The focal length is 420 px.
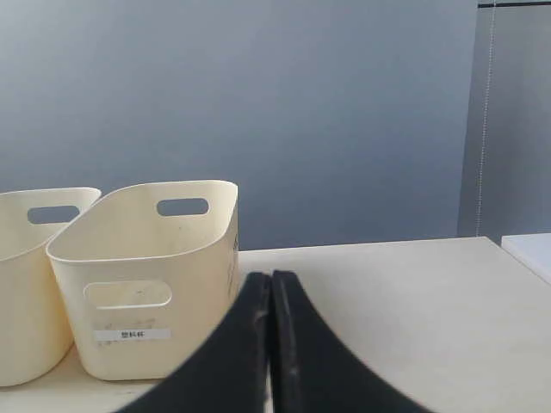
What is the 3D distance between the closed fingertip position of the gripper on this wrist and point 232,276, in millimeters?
395

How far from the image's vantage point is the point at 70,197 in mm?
625

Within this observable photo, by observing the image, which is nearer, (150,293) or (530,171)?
(150,293)

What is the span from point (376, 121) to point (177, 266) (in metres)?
0.75

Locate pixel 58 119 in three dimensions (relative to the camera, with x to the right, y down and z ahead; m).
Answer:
(-0.484, -0.156, 0.963)

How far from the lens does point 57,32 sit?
35.87 inches

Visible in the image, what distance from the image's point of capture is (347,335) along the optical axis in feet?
1.62

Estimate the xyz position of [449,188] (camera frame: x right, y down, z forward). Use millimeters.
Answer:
(442, -1, 1075)

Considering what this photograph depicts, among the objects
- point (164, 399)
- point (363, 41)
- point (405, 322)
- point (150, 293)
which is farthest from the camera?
point (363, 41)

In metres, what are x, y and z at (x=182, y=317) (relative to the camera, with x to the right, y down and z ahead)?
(-0.088, 0.124, 0.406)

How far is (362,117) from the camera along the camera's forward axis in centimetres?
101.0

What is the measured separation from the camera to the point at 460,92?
1011 millimetres

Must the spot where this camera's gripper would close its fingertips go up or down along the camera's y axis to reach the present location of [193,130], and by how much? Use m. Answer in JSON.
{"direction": "up", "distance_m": 0.168}

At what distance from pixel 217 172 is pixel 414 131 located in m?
0.49

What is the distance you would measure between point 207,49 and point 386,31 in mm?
402

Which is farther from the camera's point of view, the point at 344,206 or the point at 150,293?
the point at 344,206

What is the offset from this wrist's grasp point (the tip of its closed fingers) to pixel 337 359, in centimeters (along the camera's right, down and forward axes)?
(1.2, -0.2, -4.5)

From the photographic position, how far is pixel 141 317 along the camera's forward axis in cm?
40.2

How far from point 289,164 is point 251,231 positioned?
195 millimetres

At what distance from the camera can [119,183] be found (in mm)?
1015

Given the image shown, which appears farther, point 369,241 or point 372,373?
point 369,241

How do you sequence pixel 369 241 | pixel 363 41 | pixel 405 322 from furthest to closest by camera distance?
1. pixel 369 241
2. pixel 363 41
3. pixel 405 322

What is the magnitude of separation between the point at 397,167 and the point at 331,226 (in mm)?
219

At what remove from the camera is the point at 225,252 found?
44.2 centimetres

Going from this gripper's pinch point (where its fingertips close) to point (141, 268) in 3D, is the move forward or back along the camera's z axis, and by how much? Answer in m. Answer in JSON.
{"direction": "forward", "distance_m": 0.262}

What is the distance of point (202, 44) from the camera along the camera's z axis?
3.084 feet

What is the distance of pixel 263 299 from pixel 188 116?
0.93 metres
